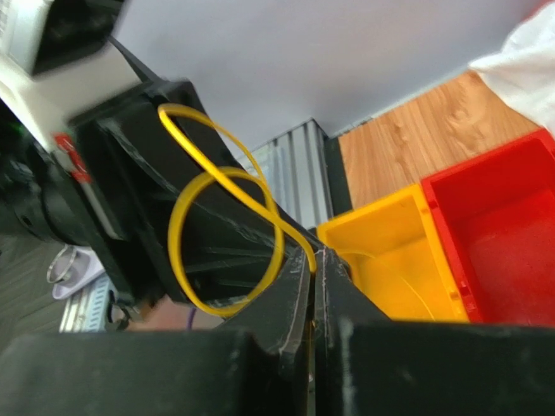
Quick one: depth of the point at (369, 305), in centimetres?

8.9

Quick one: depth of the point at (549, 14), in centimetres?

42.0

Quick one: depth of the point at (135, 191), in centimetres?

17.2

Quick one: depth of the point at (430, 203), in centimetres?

37.5

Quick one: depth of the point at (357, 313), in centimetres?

8.4

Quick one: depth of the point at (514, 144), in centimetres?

35.2

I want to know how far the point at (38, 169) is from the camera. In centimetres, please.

20.4

